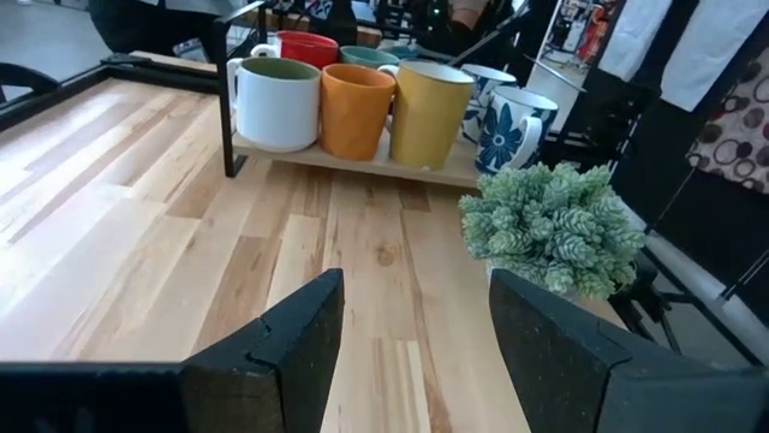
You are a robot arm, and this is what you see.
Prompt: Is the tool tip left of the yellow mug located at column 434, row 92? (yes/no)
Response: yes

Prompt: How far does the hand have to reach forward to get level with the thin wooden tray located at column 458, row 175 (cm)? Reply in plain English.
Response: Moving straight along its axis, the tool tip reaches the level of the thin wooden tray located at column 458, row 175 after 41.2 cm.

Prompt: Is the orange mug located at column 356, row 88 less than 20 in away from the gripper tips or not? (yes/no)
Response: yes

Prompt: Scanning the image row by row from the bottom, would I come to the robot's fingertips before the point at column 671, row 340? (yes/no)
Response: No.

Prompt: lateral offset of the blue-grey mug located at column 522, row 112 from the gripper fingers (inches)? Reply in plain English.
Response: The arm's lateral step to align the jaws with the blue-grey mug located at column 522, row 112 is 5.8 in to the right.

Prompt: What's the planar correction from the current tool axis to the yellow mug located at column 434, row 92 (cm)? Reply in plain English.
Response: The sideways and vertical offset from the gripper's axis to the yellow mug located at column 434, row 92 is 4.2 cm to the right and 4.1 cm up.

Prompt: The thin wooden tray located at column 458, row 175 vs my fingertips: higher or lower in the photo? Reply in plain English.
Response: The thin wooden tray located at column 458, row 175 is higher in the photo.

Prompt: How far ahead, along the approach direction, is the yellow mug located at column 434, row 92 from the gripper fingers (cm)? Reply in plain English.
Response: The approach-axis offset between the TCP and the yellow mug located at column 434, row 92 is 36.8 cm.

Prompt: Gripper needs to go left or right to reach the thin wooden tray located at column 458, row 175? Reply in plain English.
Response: Compared with the jaws, the thin wooden tray located at column 458, row 175 is off to the right.

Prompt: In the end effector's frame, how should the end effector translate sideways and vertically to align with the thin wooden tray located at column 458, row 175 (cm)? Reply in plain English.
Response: The alignment correction needed for the thin wooden tray located at column 458, row 175 in the gripper frame is 8.4 cm to the right and 6.6 cm down.

